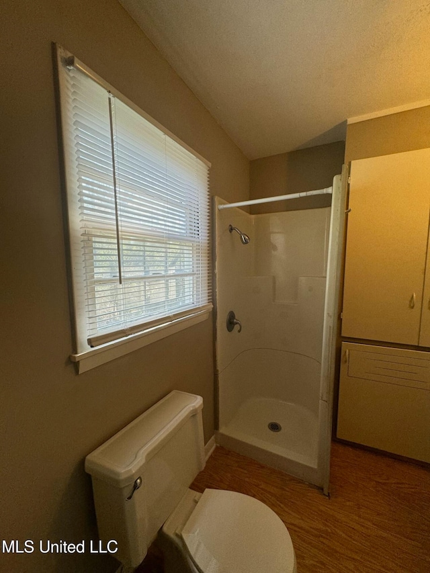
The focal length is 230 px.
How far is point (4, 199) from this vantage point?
0.63 metres

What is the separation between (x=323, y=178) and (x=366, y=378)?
1793 mm

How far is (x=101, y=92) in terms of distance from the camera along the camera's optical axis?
876mm

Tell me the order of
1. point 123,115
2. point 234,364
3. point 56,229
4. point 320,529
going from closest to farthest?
point 56,229
point 123,115
point 320,529
point 234,364

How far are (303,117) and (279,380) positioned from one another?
2.30 metres

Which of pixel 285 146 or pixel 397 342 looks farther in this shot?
pixel 285 146

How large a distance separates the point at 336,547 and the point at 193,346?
1.28 meters

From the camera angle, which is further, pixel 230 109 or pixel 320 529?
pixel 230 109

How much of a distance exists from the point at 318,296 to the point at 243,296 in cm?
68

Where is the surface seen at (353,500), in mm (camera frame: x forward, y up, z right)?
(1428, -1347, 868)

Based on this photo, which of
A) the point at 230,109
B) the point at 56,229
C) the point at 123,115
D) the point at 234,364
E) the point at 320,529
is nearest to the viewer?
the point at 56,229

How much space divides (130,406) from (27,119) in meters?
1.12

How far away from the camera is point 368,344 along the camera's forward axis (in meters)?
1.76

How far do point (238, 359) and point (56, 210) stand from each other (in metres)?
1.86

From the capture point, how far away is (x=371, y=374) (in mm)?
1752

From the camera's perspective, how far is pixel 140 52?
1.04 metres

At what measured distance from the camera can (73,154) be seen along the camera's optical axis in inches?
31.0

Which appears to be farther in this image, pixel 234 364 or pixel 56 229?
pixel 234 364

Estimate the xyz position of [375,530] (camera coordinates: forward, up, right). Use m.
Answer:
(1.27, -1.36, 0.90)

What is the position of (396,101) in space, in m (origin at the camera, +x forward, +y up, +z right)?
(1.56, 1.27, 1.24)

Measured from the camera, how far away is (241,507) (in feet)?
3.34

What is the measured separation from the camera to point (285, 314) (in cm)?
226

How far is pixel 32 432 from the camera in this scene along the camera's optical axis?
2.33ft
